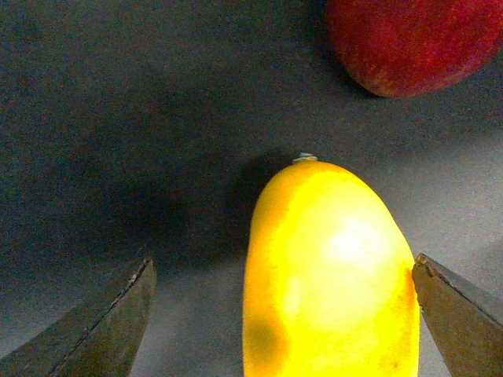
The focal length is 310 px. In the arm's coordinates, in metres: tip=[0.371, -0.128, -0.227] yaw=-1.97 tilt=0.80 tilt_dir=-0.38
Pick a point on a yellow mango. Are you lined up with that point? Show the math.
Yellow mango: at (330, 275)
Going straight down, the gripper lands at: (276, 262)
Error right in the image ~ 0.014 m
Error up in the image ~ -0.004 m
Image right, in the arm's axes = (cos(yaw), sin(yaw)) = (cos(-1.97), sin(-1.97)) = (-0.389, -0.921)
Image up, in the arm's axes = (-sin(yaw), cos(yaw)) = (0.921, -0.389)
Move = error right * image right + error up * image up = 0.014 * (-0.389, -0.921) + (-0.004) * (0.921, -0.389) = (-0.009, -0.011) m
Target = tip + move = (0.371, -0.128) + (-0.009, -0.011) = (0.362, -0.139) m
Distance to move = sqrt((-0.009)**2 + (-0.011)**2) = 0.014 m
Lined up (within 0.02 m)? 0.014 < 0.02, so yes
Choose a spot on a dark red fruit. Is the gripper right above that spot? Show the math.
Dark red fruit: at (409, 40)
Going straight down, the gripper lands at: (276, 262)
Error right in the image ~ 0.045 m
Error up in the image ~ 0.074 m
Image right, in the arm's axes = (cos(yaw), sin(yaw)) = (cos(-1.97), sin(-1.97)) = (-0.389, -0.921)
Image up, in the arm's axes = (-sin(yaw), cos(yaw)) = (0.921, -0.389)
Move = error right * image right + error up * image up = 0.045 * (-0.389, -0.921) + 0.074 * (0.921, -0.389) = (0.051, -0.070) m
Target = tip + move = (0.371, -0.128) + (0.051, -0.070) = (0.422, -0.198) m
Distance to move = sqrt(0.051**2 + (-0.070)**2) = 0.087 m
Lined up (within 0.02 m)? 0.087 >= 0.02, so no
